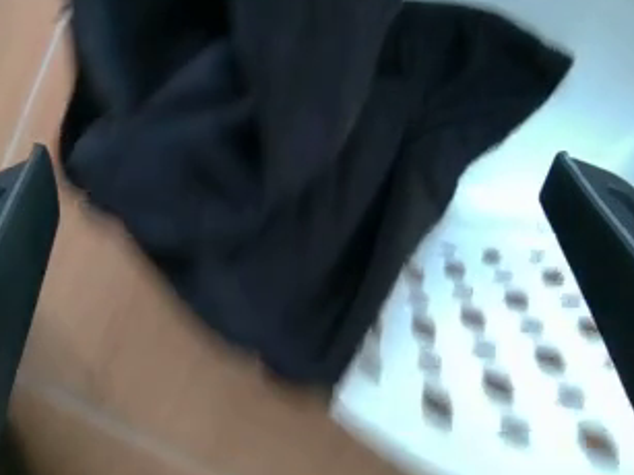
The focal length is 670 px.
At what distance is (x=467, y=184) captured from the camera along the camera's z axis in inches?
21.35

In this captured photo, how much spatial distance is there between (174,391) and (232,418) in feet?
0.198

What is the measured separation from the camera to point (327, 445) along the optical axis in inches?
25.23

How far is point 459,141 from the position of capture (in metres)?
0.511

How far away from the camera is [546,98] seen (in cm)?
51.8

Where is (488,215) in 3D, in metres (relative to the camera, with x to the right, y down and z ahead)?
(0.132, -0.018, 0.536)

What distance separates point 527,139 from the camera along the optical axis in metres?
0.536

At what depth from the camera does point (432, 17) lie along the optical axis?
50.0cm

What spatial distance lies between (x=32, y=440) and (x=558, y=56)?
582mm

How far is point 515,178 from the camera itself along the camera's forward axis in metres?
0.540

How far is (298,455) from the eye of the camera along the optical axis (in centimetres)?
64.2

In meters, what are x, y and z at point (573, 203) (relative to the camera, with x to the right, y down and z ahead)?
(0.081, -0.011, 0.221)

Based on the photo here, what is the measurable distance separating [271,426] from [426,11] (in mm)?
392

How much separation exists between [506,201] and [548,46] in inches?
4.73

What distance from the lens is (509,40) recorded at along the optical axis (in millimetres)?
505

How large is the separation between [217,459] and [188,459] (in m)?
0.028

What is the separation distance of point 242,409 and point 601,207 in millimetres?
486

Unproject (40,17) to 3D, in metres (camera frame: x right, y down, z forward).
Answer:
(-0.241, -0.192, 0.553)
